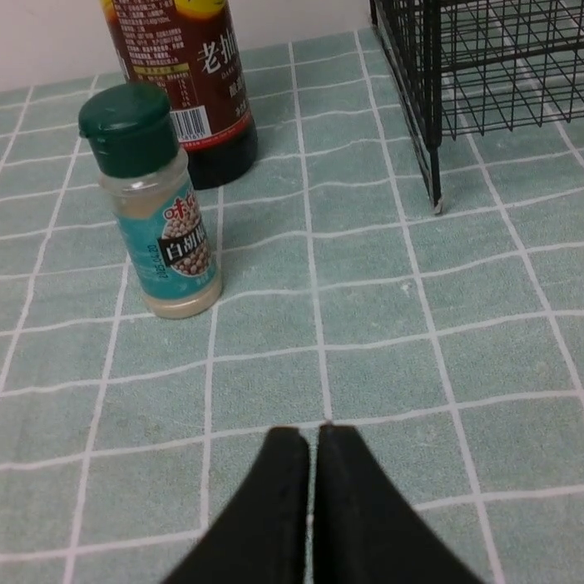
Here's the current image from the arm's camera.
Distance of the shaker seen at (159, 210) from the lens (mm)? Digits only. 310
Distance of the rack leg seen at (436, 204) from the lens (mm)? Digits only. 378
Tell me if the shaker seen at (159, 210) would slide into a 20 millimeters opening without touching the sides. No.
Check the length of the shaker seen at (159, 210). Use mm. Digits only. 106
